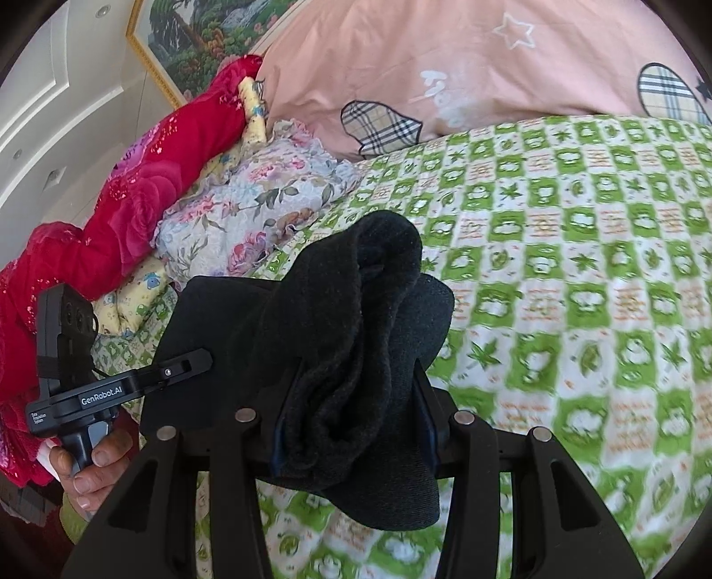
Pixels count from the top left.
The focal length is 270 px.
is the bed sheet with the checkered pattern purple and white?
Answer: no, it's green and white
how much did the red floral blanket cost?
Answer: can't tell from the photo
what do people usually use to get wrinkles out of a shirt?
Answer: an iron
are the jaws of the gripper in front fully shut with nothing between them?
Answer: no, they're open around dark fabric
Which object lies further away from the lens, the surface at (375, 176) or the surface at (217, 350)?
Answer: The surface at (375, 176).
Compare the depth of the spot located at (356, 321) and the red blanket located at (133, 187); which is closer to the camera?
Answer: The spot located at (356, 321).
